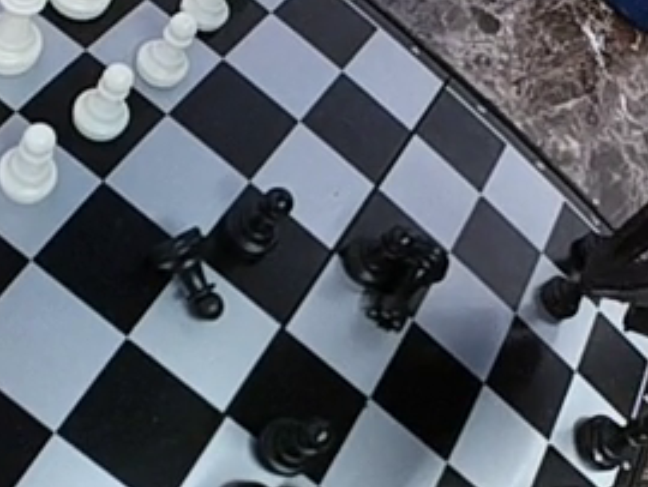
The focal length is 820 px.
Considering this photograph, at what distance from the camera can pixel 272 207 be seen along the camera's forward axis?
22.2 centimetres

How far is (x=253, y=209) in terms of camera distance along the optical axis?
22.8 cm

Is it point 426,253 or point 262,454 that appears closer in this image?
point 262,454

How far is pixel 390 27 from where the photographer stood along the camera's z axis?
305 mm

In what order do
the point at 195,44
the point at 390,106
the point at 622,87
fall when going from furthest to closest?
1. the point at 622,87
2. the point at 390,106
3. the point at 195,44

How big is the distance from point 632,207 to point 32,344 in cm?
27.8

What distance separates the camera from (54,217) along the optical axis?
0.683 feet

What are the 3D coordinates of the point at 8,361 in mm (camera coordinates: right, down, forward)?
(-76, 27, 187)

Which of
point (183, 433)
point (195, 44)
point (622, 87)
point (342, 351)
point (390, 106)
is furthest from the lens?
point (622, 87)

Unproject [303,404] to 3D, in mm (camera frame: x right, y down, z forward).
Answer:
(-6, 44, 221)

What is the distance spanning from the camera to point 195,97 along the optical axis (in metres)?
0.246

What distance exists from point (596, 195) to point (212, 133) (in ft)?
0.617

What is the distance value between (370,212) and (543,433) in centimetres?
9.2

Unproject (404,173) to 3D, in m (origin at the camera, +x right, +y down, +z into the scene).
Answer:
(0.027, -0.023, 0.275)

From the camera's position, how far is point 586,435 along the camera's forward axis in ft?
0.869

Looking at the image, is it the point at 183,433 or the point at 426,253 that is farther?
the point at 426,253

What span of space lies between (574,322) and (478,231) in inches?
1.96

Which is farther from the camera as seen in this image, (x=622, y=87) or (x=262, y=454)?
(x=622, y=87)

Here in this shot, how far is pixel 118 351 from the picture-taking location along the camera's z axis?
202 millimetres

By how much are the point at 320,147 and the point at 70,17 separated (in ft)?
0.287

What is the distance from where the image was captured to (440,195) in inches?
11.01

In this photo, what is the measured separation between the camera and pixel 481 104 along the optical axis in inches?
12.30
